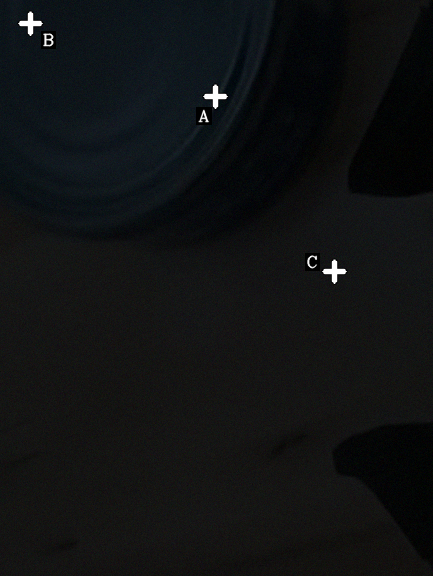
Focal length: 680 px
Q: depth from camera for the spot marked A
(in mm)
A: 116 mm
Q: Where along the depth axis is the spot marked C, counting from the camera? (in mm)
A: 143 mm
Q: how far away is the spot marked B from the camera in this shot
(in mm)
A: 133 mm
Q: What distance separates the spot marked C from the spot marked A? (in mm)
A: 46 mm
